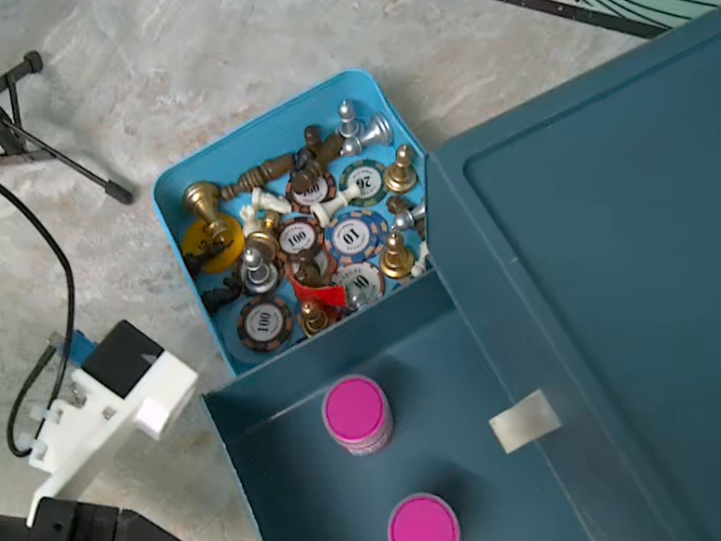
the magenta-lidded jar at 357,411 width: 4 centimetres
